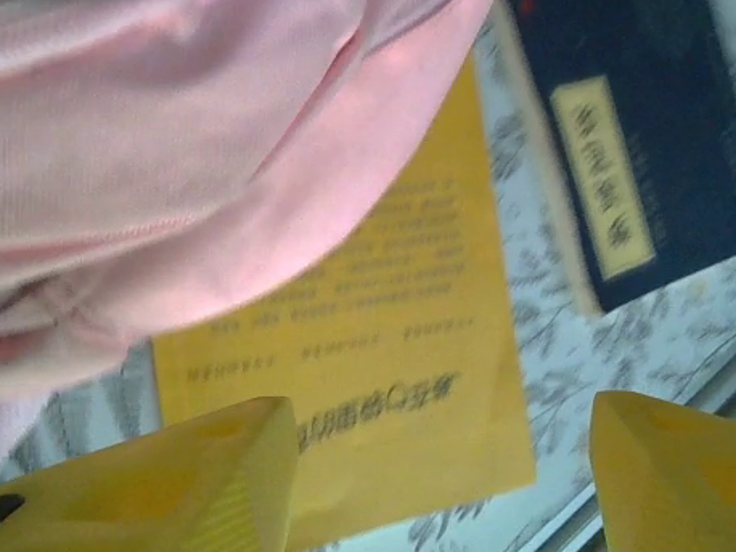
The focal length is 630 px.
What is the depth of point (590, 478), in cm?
29.4
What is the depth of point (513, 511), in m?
0.280
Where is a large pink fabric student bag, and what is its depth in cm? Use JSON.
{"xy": [195, 23], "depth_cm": 11.1}
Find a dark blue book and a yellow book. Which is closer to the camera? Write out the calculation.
Dark blue book: pixel (621, 73), depth ~ 30.8 cm
Yellow book: pixel (388, 344), depth ~ 25.3 cm
Comparison: 25.3 < 30.8
Closer to the camera: yellow book
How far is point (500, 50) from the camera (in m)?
0.299
